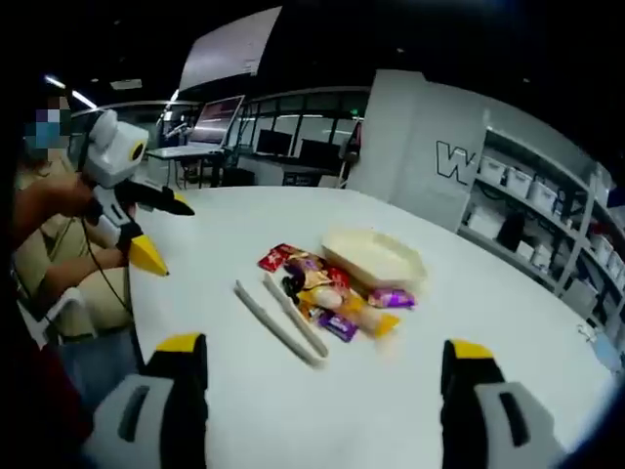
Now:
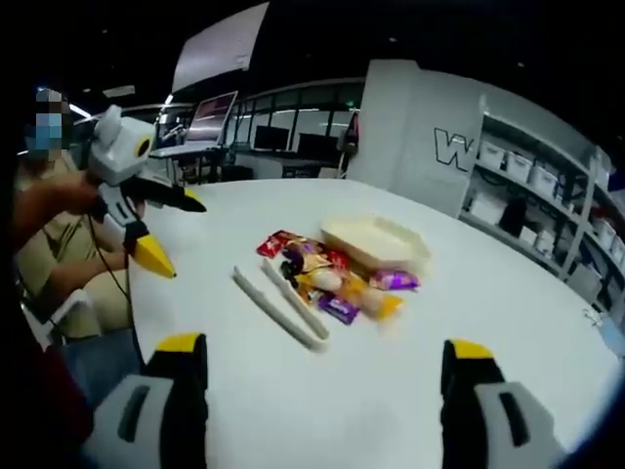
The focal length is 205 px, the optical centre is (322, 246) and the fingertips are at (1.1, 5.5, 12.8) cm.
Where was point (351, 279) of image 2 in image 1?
[350, 298]
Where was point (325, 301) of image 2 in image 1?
[325, 319]
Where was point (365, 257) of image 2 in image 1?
[365, 275]
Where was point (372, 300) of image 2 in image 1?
[370, 319]
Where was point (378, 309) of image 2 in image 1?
[376, 328]
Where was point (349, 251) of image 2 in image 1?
[349, 268]
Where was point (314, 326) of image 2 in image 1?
[314, 343]
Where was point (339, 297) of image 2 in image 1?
[339, 315]
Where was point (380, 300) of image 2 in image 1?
[378, 320]
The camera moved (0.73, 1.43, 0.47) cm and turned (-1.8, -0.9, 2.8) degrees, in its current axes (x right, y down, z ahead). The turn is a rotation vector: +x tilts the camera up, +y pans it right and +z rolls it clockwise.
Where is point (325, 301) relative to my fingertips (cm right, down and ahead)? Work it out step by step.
Match in image 1: (325, 319)
Lens distortion: too large to triangulate
Depth by eye ≈ 21.8 cm
Right of the camera ≈ 0.4 cm
Down from the camera ≈ 6.0 cm
From the fingertips = (right, down, depth) − fingertips = (0.4, 6.0, 21.8) − (1.1, 5.5, 12.8) = (-0.7, 0.5, 9.0) cm
Between the fingers? no
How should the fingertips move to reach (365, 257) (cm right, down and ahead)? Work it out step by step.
Match in image 1: (365, 275)
Lens distortion: small
With the camera's turn undone = (365, 275) rotated by (1.8, 0.9, -2.8) degrees = (369, 266)
Parallax in y = 266 − 257 = 9 px, too small to triangulate
Depth by eye ≈ 28.6 cm
Right of the camera ≈ 6.2 cm
Down from the camera ≈ 1.6 cm
From the fingertips = (right, down, depth) − fingertips = (6.2, 1.6, 28.6) − (1.1, 5.5, 12.8) = (5.1, -3.9, 15.8) cm
Between the fingers? no
